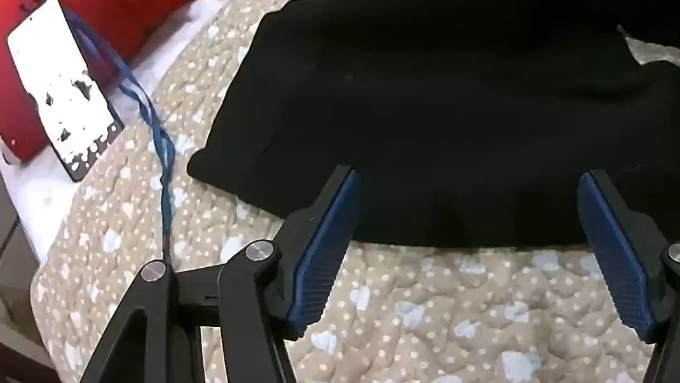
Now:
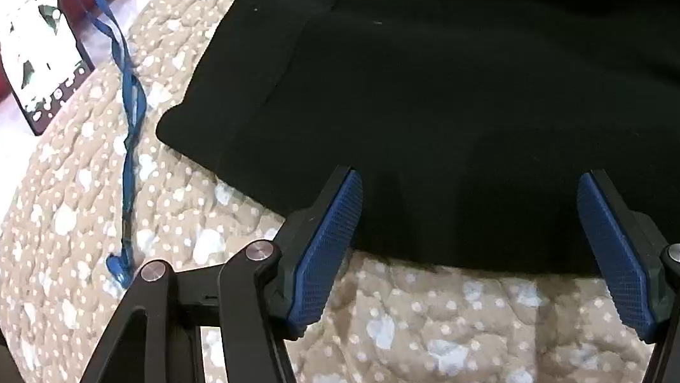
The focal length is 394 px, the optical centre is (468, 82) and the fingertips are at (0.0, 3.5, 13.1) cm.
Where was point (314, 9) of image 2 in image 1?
[301, 72]
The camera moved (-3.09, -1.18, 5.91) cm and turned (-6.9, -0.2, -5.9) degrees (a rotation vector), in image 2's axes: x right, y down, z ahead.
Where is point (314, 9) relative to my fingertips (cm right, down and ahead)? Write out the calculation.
In image 1: (301, 72)
Lens distortion: small
Without the rotation = (301, 72) rotated by (6.9, 0.2, 5.9) degrees = (305, 7)
Disparity in x = 305 - 314 = -9 px, too small to triangulate
Estimated depth: about 19.9 cm
Right of the camera: about -8.3 cm
Down from the camera: about -3.9 cm
From the fingertips = (right, down, depth) - fingertips = (-8.3, -3.9, 19.9) - (0.0, 3.5, 13.1) = (-8.3, -7.4, 6.8) cm
Between the fingers? no
